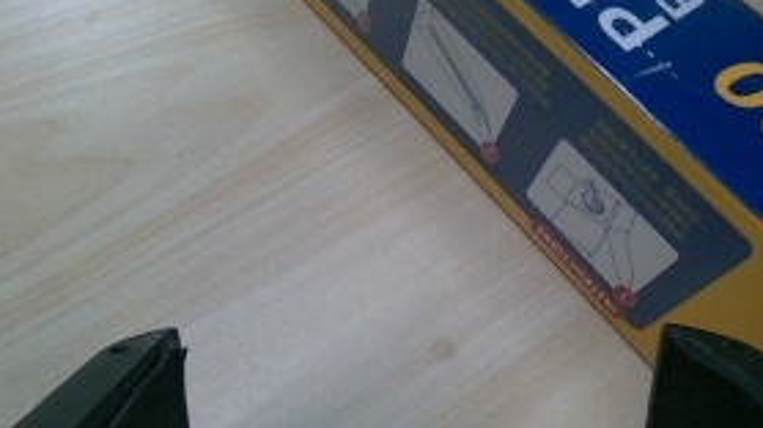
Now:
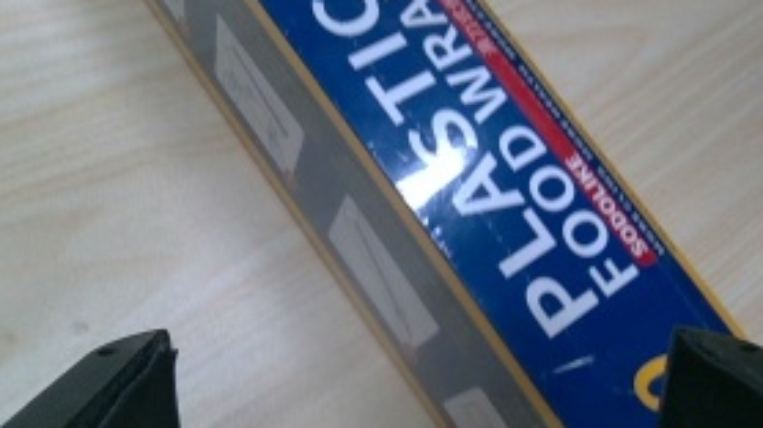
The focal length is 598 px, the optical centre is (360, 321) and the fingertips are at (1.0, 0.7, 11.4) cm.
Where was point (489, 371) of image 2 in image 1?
[571, 106]
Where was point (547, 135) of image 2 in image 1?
out of view
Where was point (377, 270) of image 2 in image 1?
[451, 67]
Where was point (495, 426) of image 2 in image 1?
[582, 179]
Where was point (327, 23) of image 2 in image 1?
out of view
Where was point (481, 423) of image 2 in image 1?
[568, 187]
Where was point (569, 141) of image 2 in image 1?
out of view
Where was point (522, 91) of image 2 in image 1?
out of view
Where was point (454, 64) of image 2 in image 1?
out of view
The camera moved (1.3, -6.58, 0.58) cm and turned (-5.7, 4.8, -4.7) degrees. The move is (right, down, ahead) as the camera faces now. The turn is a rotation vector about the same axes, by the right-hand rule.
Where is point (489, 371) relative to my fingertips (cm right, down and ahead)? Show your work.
Same point in image 1: (571, 106)
Lens distortion: small
Corrected for the turn = (571, 106) rotated by (5.7, -4.8, 4.7) degrees = (543, 60)
Shift in y = 60 − 371 = -311 px
Pixels from centre = 60 − 321 = -261 px
Depth = (focal length × move down − pixels from centre × move ahead) ÷ shift = (598 × (-6.58) − (-261) × 0.58) ÷ (-311) = (-3934.84 − (-151.38)) ÷ (-311) = -3783.46 ÷ (-311) = 12.2 cm
Right of the camera = (x − centre x) × depth ÷ focal length = (489 − 360) × 12.2 ÷ 598 = 2.6 cm
Down from the camera = (y − centre y) × depth ÷ focal length = (371 − 321) × 12.2 ÷ 598 = 1.0 cm
From the fingertips = (right, down, depth) − fingertips = (2.6, 1.0, 12.2) − (1.0, 0.7, 11.4) = (1.6, 0.3, 0.8) cm
Would the fingertips close on that exact spot? maybe
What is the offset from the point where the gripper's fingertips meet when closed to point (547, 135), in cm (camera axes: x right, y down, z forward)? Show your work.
Same point in image 1: out of view, so can't triangulate
Estimated depth ≈ 12.4 cm
Right of the camera = (x − centre x) × depth ÷ focal length = (547 − 360) × 12.4 ÷ 598 = 3.9 cm
Down from the camera = (y − centre y) × depth ÷ focal length = (135 − 321) × 12.4 ÷ 598 = -3.9 cm
From the fingertips = (right, down, depth) − fingertips = (3.9, -3.9, 12.4) − (1.0, 0.7, 11.4) = (2.9, -4.6, 1.0) cm
Would the fingertips close on that exact spot? no
